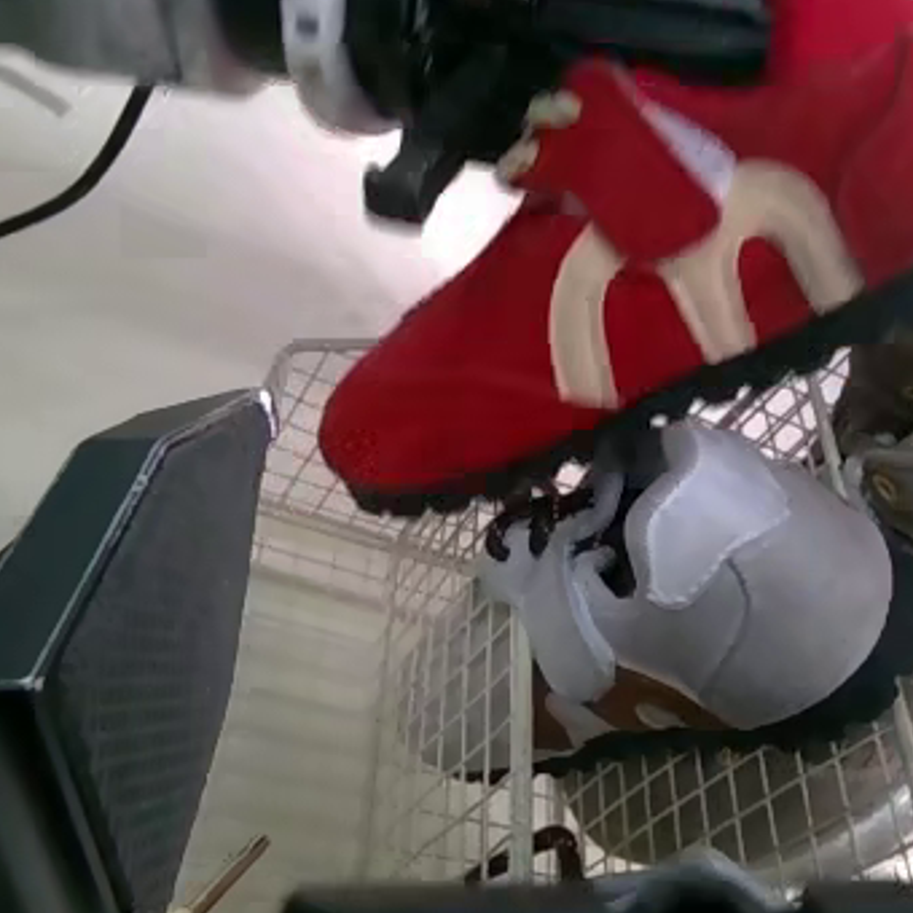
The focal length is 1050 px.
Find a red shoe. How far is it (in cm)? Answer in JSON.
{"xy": [707, 237], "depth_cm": 17.9}
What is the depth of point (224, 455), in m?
0.088
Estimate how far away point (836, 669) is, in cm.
20.8
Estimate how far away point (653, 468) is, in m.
0.207
